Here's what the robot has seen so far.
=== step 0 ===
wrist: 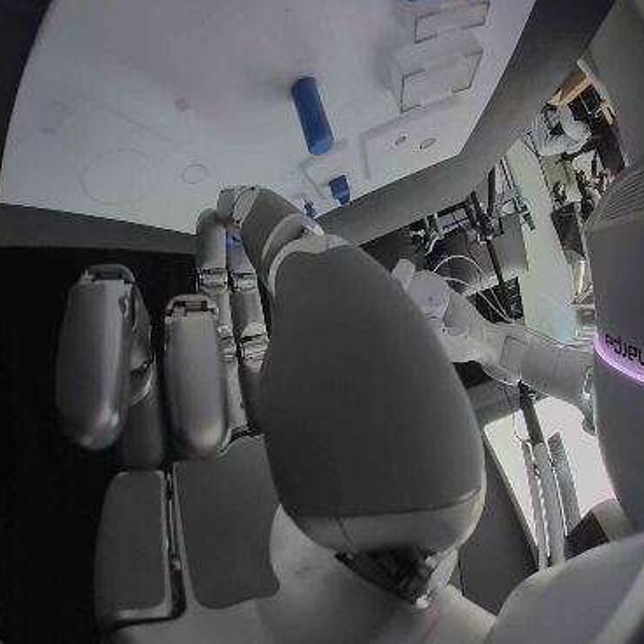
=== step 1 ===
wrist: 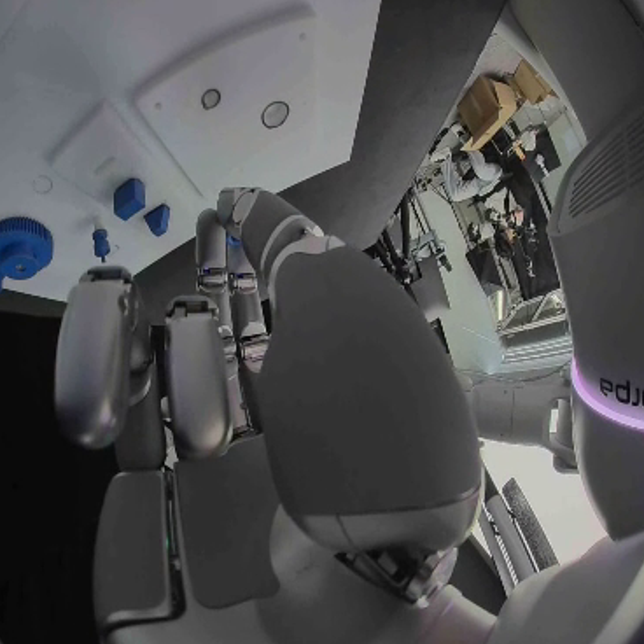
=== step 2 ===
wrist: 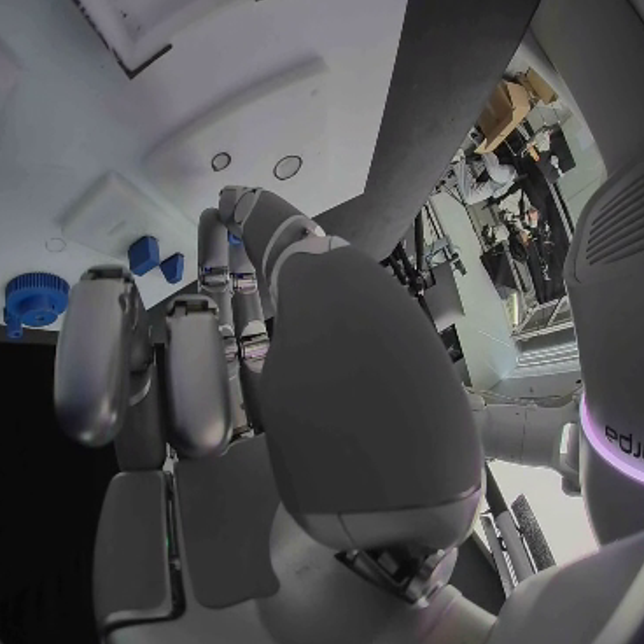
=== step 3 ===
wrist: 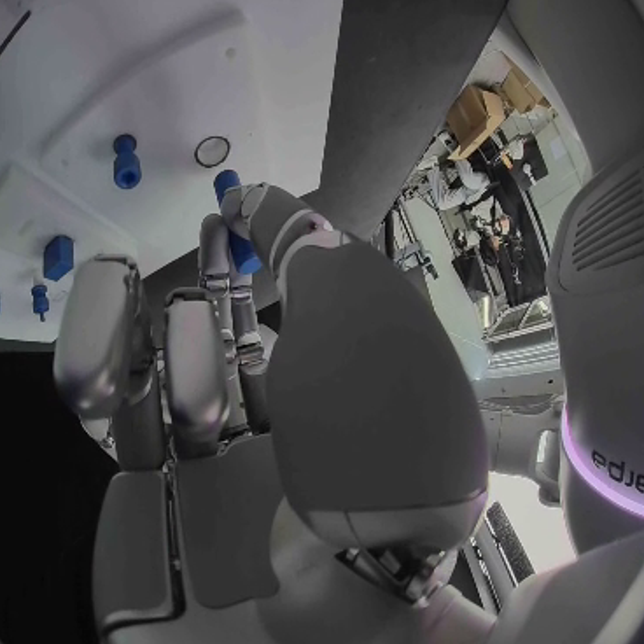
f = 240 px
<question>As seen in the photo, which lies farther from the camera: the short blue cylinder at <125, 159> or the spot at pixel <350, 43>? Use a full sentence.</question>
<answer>Of the short blue cylinder at <125, 159> and the spot at pixel <350, 43>, the more remote from the camera is the spot at pixel <350, 43>.</answer>
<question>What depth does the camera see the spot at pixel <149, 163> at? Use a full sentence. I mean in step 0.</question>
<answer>The estimated depth of the spot at pixel <149, 163> from the camera is 11.2cm.</answer>
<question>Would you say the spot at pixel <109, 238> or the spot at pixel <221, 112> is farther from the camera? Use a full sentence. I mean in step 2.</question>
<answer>Of the spot at pixel <109, 238> and the spot at pixel <221, 112>, the more distant from the viewpoint is the spot at pixel <109, 238>.</answer>
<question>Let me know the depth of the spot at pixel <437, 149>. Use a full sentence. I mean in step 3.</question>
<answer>The spot at pixel <437, 149> appears at a camera distance of 214.5cm.</answer>
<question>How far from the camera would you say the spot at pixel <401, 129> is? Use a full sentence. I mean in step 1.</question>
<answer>From where the picture was taken, the spot at pixel <401, 129> is about 24.1cm away.</answer>
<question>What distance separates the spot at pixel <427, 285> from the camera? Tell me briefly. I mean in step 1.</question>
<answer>The depth of the spot at pixel <427, 285> is 157.1cm.</answer>
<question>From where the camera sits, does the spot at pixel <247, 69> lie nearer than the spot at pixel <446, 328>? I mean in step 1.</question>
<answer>Yes</answer>
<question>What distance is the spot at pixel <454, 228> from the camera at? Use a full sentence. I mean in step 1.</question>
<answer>The camera is separated from the spot at pixel <454, 228> by 314.8cm.</answer>
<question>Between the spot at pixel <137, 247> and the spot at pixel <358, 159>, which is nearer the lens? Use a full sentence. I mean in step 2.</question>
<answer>From the camera's viewpoint, the closer of the spot at pixel <358, 159> and the spot at pixel <137, 247> is the spot at pixel <137, 247>.</answer>
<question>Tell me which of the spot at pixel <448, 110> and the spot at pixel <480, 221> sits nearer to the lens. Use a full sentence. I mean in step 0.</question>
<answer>When the spot at pixel <448, 110> and the spot at pixel <480, 221> are compared by distance to the camera, the closer is the spot at pixel <448, 110>.</answer>
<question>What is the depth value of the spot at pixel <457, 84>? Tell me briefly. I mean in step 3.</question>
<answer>The spot at pixel <457, 84> is at a depth of 15.9cm.</answer>
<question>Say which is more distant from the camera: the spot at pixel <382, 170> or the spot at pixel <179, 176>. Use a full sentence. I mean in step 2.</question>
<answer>Between the spot at pixel <382, 170> and the spot at pixel <179, 176>, the object deeper in the scene is the spot at pixel <382, 170>.</answer>
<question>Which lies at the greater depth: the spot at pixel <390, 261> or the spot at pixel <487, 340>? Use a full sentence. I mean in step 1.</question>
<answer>Given the spot at pixel <390, 261> and the spot at pixel <487, 340>, the farther one from the lens is the spot at pixel <487, 340>.</answer>
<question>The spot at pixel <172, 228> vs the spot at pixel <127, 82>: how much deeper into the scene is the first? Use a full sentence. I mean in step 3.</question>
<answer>Relative to the spot at pixel <127, 82>, the spot at pixel <172, 228> is further back by 10.2cm.</answer>
